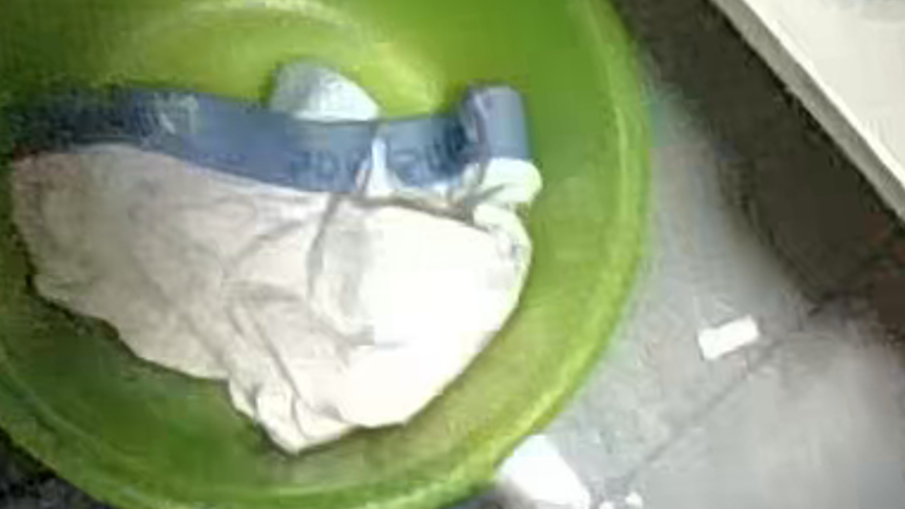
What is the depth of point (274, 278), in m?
0.629
